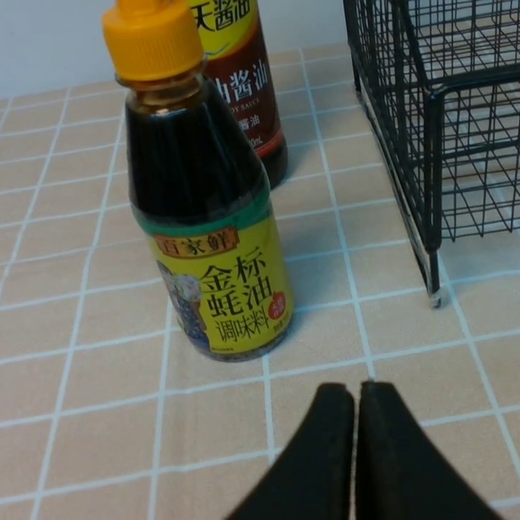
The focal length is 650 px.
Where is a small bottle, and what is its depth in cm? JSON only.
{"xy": [196, 172], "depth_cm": 23.5}
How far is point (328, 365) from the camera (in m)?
0.30
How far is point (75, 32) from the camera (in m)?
0.51
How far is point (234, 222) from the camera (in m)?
0.25
